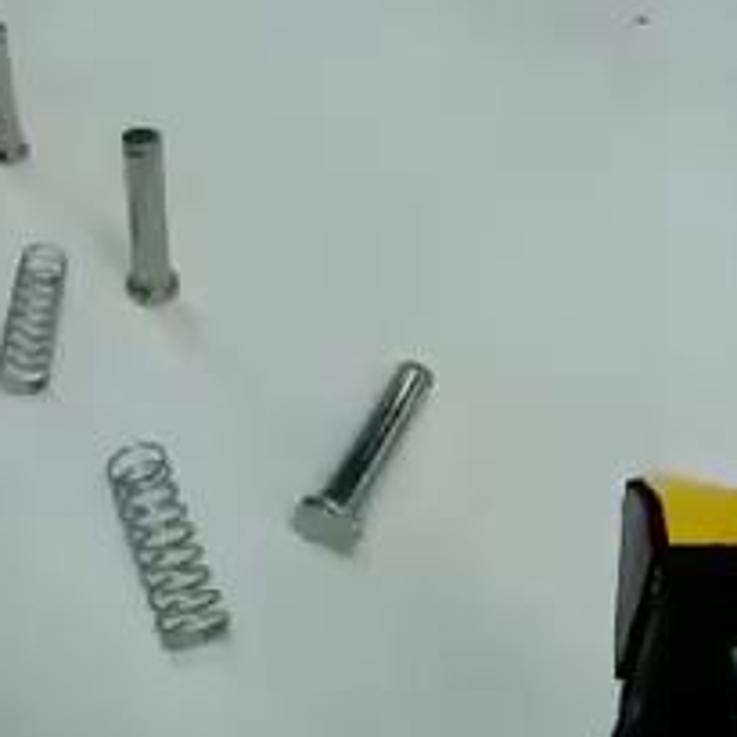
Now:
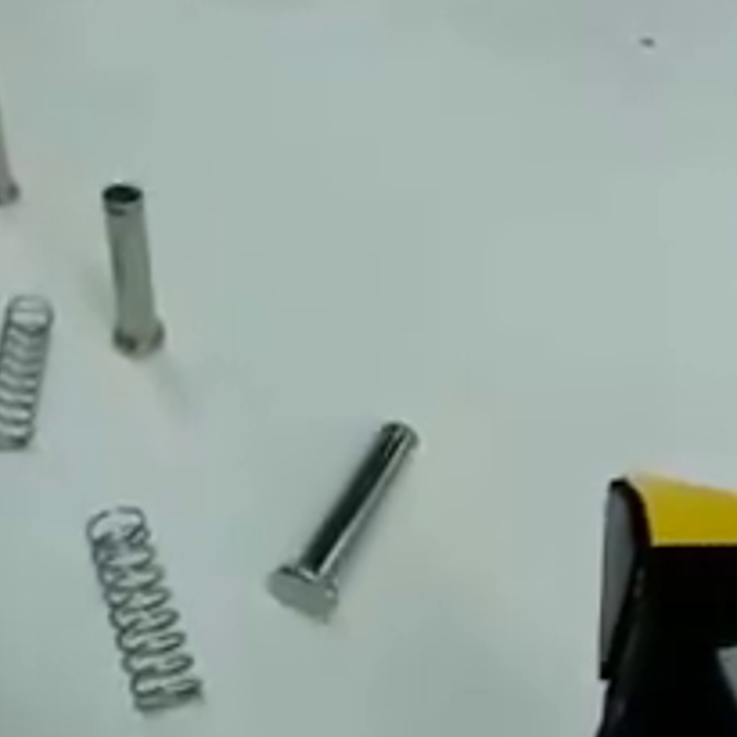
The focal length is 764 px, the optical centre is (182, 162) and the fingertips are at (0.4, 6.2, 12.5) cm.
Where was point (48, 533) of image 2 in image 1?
[66, 474]
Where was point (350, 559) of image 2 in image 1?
[372, 493]
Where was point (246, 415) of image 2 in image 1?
[261, 359]
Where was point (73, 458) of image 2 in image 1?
[89, 401]
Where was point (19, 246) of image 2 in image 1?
[30, 203]
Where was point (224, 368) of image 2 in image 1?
[236, 318]
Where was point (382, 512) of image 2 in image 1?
[401, 449]
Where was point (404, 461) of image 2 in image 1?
[420, 400]
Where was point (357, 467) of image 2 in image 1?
[375, 406]
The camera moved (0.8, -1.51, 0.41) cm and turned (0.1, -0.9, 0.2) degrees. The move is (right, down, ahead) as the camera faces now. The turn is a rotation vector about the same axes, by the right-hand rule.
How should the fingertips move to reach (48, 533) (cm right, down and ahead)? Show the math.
Same point in image 1: (66, 474)
Lens distortion: too large to triangulate
Depth by eye: about 18.0 cm
Right of the camera: about -3.5 cm
Down from the camera: about 9.7 cm
Offset = (right, down, depth) - fingertips = (-3.5, 9.7, 18.0) - (0.4, 6.2, 12.5) = (-3.9, 3.5, 5.5) cm
Between the fingers? no
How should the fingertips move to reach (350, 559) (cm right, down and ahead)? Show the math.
Same point in image 1: (372, 493)
Lens distortion: too large to triangulate
Depth by eye: about 16.9 cm
Right of the camera: about 4.2 cm
Down from the camera: about 9.9 cm
Offset = (right, down, depth) - fingertips = (4.2, 9.9, 16.9) - (0.4, 6.2, 12.5) = (3.8, 3.7, 4.4) cm
Between the fingers? no
